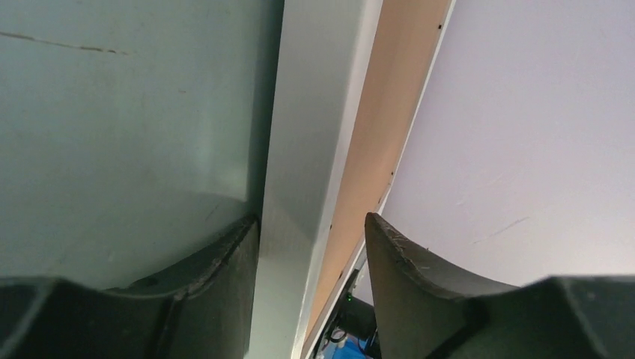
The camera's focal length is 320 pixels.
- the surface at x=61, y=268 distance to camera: 7.0 cm
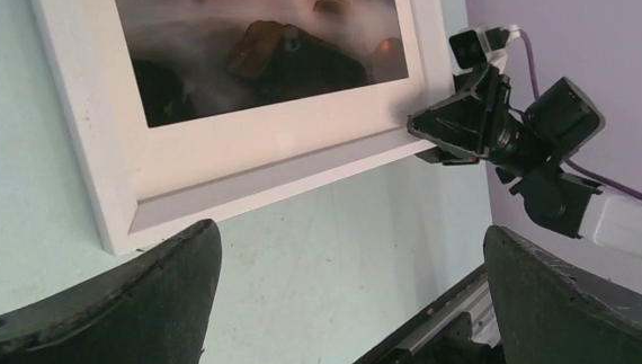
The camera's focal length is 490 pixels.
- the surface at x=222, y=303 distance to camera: 38.3 cm
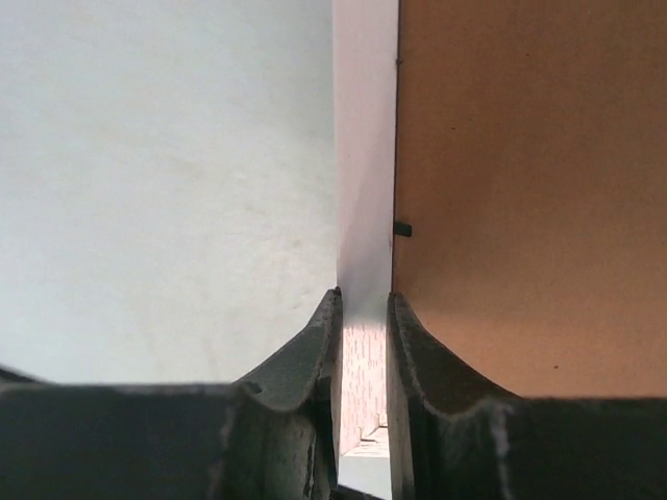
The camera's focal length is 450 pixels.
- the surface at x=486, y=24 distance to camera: 15.9 cm
